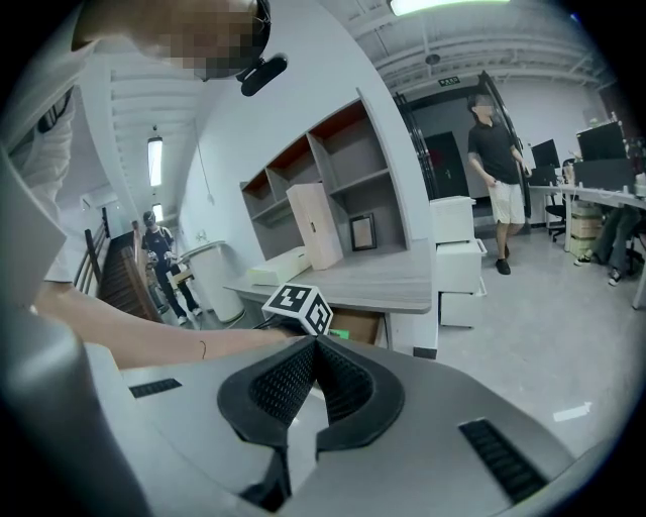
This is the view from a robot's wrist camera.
> quick q: the surface at (445, 181) farther from cam than the surface at (278, 291)? Write 1 for yes and 0 for no.
1
> What's the camera's distance to the surface at (243, 216)? A rough figure will do.
~1.20 metres
> How much distance separates the camera from the surface at (225, 143)? A rough figure will do.
~1.02 metres
> How far is the surface at (202, 298) from where the picture was taken? A rough figure will do.
~1.60 metres
> Who is nearer to the camera, the surface at (249, 294) or the surface at (218, 182)?
The surface at (249, 294)
> Any idea how far the surface at (249, 294) is from the surface at (218, 182)? A rough figure will do.
~1.36 metres
